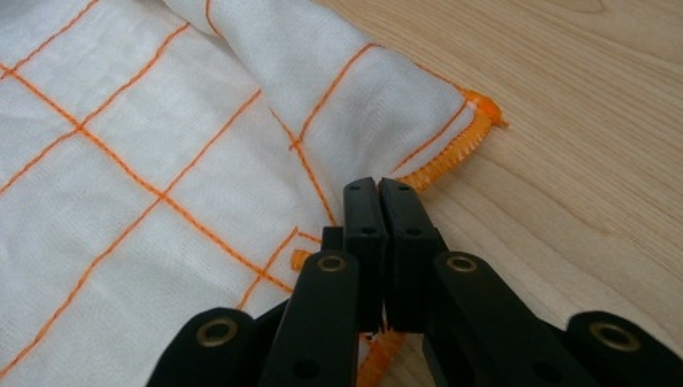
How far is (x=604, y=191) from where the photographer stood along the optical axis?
0.12 metres

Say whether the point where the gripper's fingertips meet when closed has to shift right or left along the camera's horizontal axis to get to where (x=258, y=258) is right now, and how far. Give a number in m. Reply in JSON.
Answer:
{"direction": "left", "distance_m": 0.035}

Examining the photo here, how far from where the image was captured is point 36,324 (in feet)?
0.34

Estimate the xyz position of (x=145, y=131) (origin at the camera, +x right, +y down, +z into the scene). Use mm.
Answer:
(-73, -23, 130)

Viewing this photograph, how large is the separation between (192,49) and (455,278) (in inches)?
5.42

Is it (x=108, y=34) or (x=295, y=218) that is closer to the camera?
(x=295, y=218)

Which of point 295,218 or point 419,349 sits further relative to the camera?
point 295,218

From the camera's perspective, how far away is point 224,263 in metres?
0.11

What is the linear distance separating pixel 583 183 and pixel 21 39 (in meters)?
0.23

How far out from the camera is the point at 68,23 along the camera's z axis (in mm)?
151

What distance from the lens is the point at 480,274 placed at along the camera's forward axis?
67 millimetres

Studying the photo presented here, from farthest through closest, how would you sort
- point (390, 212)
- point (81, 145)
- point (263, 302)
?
point (81, 145) → point (263, 302) → point (390, 212)

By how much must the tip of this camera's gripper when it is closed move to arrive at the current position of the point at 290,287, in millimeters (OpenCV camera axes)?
(-24, 23, -4)

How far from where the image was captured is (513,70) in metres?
0.14

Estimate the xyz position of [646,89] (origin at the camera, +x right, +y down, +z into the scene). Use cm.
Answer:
(12.1, -4.1, 13.7)

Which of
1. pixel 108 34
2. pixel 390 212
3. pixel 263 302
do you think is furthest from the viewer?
pixel 108 34

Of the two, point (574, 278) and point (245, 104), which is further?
point (245, 104)

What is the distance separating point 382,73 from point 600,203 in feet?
0.29

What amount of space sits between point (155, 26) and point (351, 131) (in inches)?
4.24

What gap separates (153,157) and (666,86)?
199mm

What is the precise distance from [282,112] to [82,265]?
80mm

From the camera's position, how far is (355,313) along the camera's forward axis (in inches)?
2.28

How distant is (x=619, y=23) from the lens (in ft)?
0.49

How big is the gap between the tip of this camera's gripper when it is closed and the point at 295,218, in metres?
0.02

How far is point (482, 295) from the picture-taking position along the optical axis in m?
0.06

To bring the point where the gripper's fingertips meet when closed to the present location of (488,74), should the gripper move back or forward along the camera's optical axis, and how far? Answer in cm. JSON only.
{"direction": "forward", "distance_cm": 2.8}

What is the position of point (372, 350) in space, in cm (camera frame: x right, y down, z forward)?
(0.8, 3.8, 8.3)
